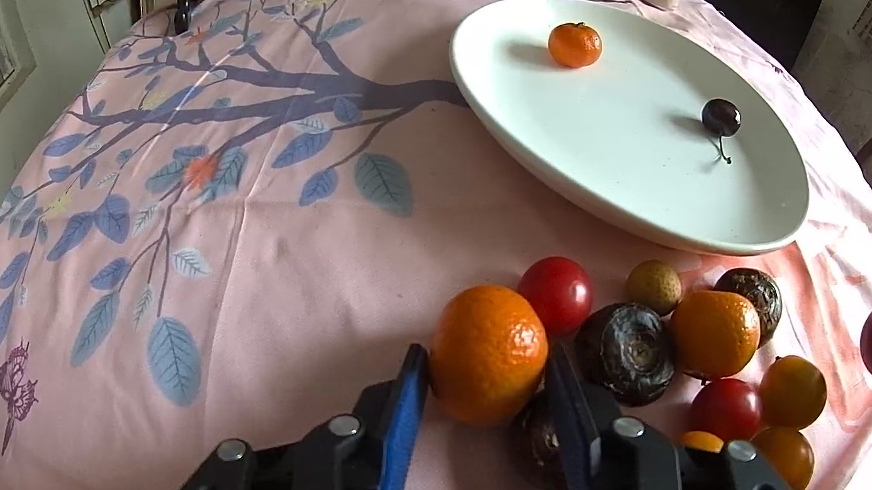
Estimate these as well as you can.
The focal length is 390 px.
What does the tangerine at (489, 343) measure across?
33mm.

